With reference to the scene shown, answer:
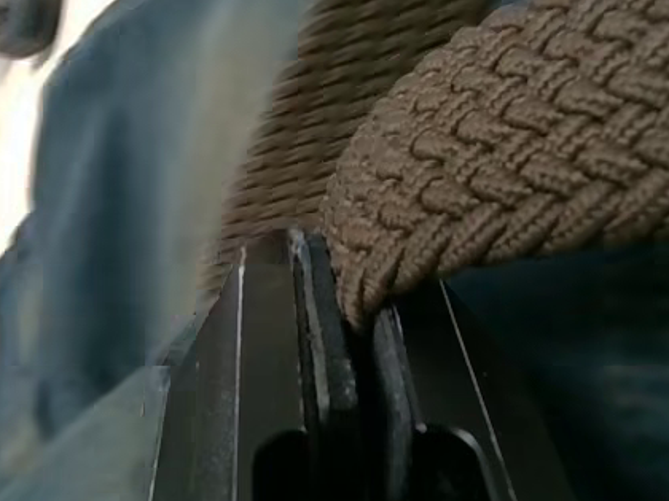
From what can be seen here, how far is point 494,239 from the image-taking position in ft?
0.208

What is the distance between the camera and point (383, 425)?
6.2 cm

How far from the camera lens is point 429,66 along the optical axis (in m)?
0.072

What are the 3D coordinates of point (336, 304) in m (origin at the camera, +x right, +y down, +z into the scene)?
(0.000, 0.006, 0.068)

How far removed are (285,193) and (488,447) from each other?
82mm

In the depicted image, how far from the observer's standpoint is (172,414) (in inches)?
2.44

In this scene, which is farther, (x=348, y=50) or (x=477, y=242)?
(x=348, y=50)

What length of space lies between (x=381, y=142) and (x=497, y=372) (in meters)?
0.029

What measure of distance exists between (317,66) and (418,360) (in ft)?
0.265

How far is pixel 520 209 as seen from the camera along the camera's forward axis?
6.2 cm

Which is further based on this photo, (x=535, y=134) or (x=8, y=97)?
(x=8, y=97)

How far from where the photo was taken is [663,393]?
3.33 inches

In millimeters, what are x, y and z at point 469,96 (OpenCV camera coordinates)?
(14, -16, 66)

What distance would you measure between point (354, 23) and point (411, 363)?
0.083 m

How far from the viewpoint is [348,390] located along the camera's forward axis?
2.40 inches

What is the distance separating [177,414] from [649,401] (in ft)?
0.204

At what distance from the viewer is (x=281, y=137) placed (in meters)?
0.131

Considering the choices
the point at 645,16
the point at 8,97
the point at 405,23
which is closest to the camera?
the point at 645,16

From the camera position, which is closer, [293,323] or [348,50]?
[293,323]

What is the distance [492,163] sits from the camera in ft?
0.208

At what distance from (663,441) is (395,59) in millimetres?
80

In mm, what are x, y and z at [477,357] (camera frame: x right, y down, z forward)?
(14, 11, 64)

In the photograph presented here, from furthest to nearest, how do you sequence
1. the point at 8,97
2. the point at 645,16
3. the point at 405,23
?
the point at 8,97 → the point at 405,23 → the point at 645,16
